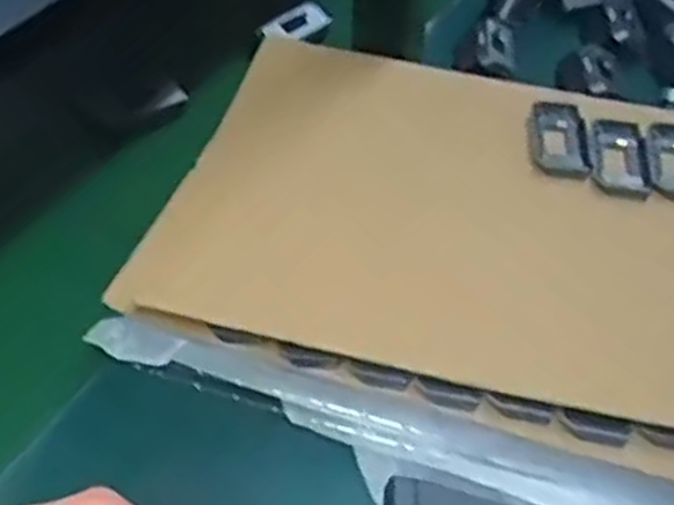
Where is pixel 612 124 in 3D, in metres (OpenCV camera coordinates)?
(0.190, -0.088, 0.676)

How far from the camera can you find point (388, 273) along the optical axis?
775 mm

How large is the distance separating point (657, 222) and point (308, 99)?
0.26 m

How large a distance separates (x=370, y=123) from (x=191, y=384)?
9.98 inches

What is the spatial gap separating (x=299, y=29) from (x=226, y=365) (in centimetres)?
41.5

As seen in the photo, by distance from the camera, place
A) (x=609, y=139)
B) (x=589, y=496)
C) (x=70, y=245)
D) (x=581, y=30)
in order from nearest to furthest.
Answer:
(x=589, y=496), (x=70, y=245), (x=609, y=139), (x=581, y=30)

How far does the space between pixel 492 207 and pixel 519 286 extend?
0.08 metres

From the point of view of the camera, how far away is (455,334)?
79.0 centimetres

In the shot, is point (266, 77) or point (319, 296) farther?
point (319, 296)

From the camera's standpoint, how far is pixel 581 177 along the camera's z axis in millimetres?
644

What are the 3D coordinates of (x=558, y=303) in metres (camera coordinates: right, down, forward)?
(0.168, 0.039, 0.738)

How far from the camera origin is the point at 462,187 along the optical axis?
69.8 cm

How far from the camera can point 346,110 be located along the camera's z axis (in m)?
0.71

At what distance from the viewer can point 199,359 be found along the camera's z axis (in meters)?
0.55

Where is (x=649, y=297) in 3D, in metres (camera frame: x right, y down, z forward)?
(0.223, 0.033, 0.701)

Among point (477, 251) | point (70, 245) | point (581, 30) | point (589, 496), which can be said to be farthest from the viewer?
point (581, 30)

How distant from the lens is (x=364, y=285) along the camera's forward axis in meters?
0.79

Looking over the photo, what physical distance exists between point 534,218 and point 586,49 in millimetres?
224

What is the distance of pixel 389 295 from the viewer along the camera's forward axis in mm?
788

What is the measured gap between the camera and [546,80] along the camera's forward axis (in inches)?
31.91

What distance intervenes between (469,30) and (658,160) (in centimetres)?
23.5

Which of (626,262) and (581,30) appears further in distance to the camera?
(581,30)

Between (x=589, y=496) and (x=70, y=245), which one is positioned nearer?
(x=589, y=496)
